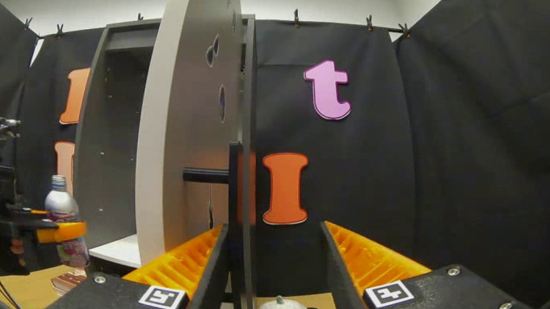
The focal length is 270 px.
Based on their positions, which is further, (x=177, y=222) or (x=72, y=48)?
(x=72, y=48)

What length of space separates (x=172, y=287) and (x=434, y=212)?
94.8 centimetres

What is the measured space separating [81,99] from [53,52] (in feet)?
1.409

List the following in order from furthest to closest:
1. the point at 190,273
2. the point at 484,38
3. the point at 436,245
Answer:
the point at 436,245 > the point at 484,38 > the point at 190,273

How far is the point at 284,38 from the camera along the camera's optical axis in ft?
3.096

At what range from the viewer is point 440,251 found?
28.30 inches

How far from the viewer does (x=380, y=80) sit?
92.8 cm

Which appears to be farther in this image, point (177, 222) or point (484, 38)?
point (484, 38)

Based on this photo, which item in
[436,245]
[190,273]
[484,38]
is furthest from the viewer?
[436,245]

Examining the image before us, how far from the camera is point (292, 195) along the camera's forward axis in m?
0.854

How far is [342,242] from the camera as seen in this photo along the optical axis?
0.133 m

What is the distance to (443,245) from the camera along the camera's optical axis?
0.712 meters

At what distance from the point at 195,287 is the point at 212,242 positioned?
0.048 m

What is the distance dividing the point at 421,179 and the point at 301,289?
62.7cm

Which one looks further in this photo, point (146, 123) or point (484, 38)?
point (484, 38)

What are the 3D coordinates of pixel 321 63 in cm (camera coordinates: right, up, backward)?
(18.5, 39.6, -93.3)

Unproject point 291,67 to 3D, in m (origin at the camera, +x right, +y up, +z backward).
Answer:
(0.066, 0.371, -0.924)

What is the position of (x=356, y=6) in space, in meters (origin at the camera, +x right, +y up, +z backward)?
(0.674, 1.315, -1.674)

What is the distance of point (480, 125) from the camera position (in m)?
0.607

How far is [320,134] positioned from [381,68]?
1.362ft

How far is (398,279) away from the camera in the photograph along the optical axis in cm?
9.0

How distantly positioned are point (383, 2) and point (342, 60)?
144.8 centimetres

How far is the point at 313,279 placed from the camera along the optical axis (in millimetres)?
810
